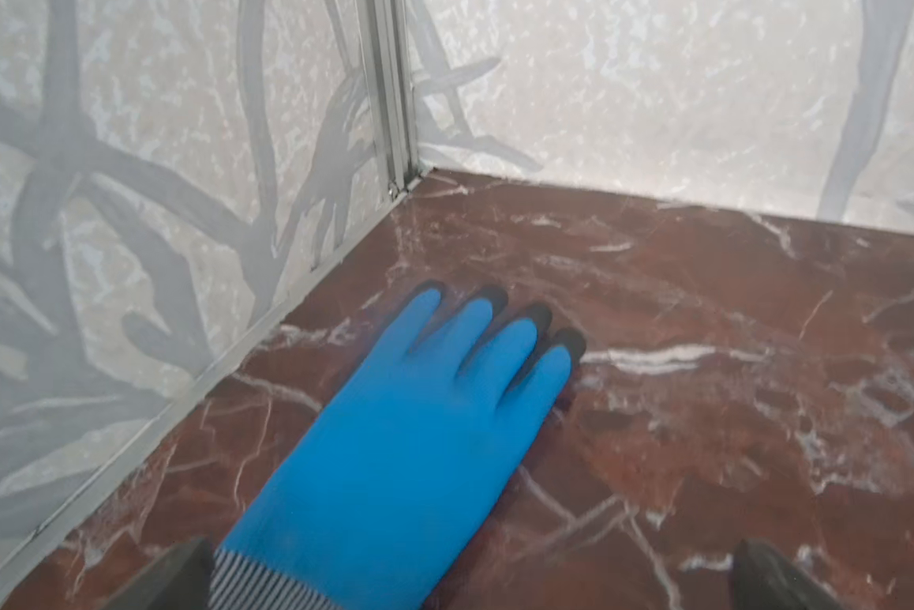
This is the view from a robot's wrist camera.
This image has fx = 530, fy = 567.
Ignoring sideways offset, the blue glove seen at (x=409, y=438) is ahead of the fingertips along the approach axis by 4.6 inches.
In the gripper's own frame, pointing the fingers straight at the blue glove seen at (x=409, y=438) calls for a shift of 1.0 inches left and 3.2 inches down.
